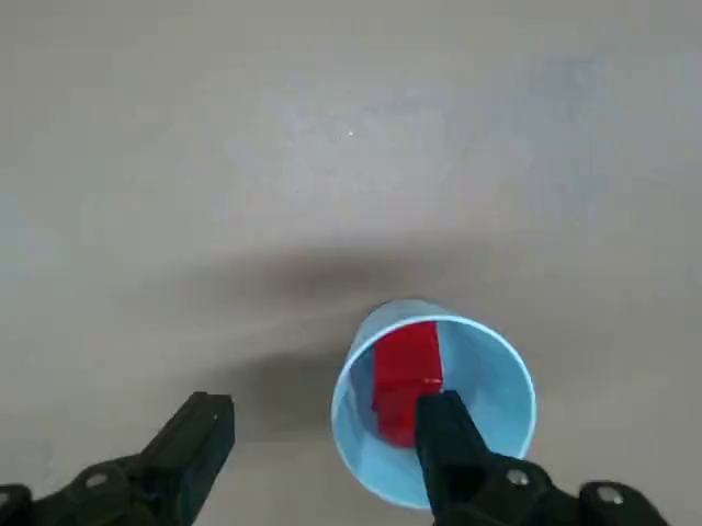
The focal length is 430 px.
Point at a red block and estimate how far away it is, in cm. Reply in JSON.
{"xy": [408, 358], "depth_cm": 19.3}
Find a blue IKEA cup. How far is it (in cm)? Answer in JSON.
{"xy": [484, 367], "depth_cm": 19.0}
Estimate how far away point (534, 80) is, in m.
0.225
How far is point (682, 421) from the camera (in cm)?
24.8
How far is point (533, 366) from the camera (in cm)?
24.3
